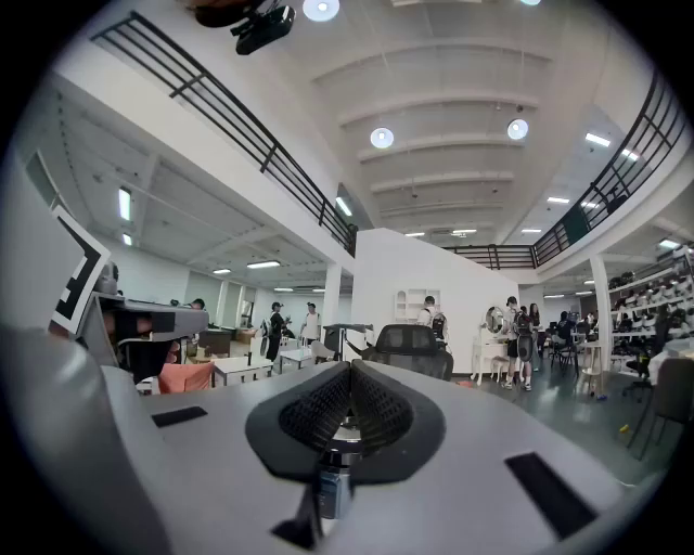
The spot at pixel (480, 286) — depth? 10.0 feet
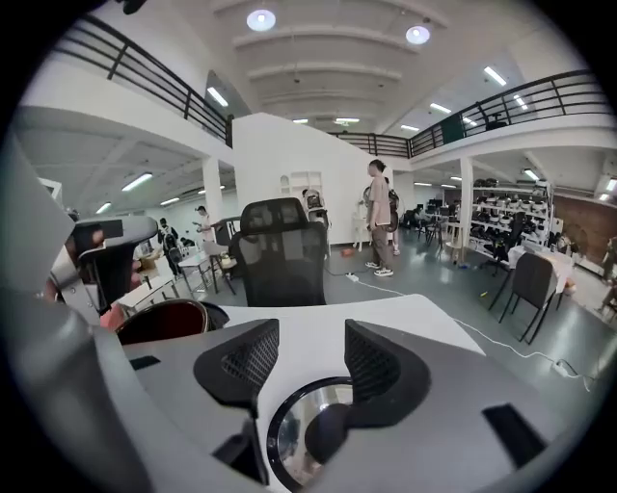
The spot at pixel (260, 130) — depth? 9.3 feet
